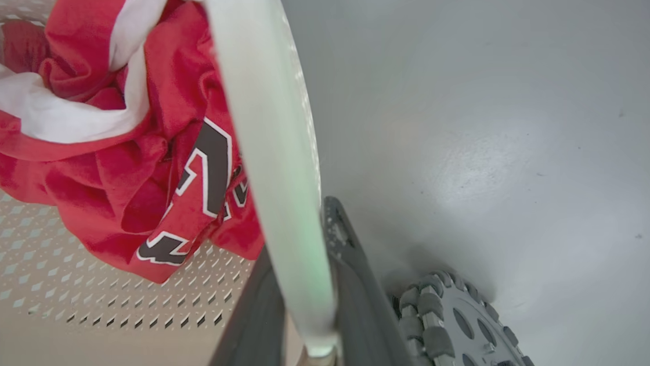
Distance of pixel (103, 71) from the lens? 0.200 m
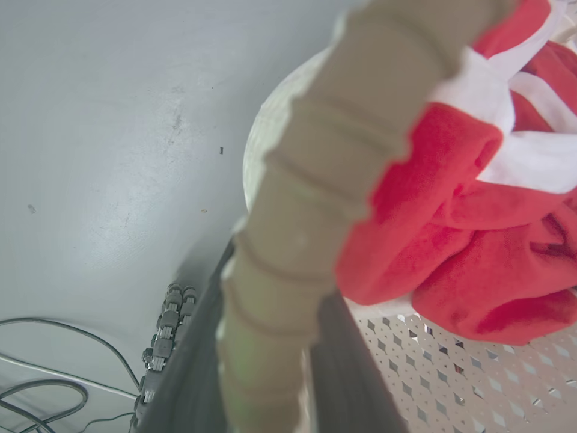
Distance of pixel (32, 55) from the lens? 0.342 m
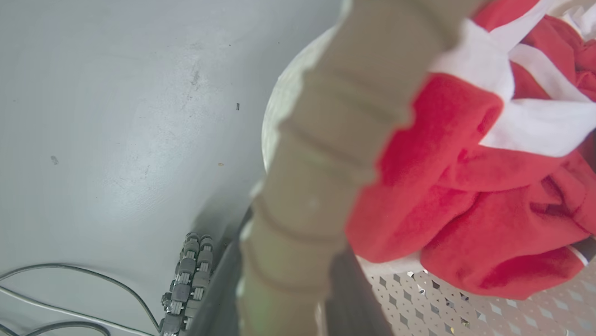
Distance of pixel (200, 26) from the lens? 0.364 m
